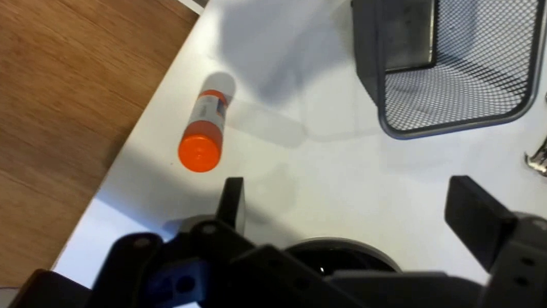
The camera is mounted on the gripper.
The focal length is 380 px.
The picture puts the spot at [380, 146] at a depth of 35.8 centimetres.
Along the camera's viewing axis, the bin @ [457, 50] is 31.7 centimetres out.
Of the spot at [41, 159] and the spot at [362, 210], the shallower in depth is the spot at [362, 210].
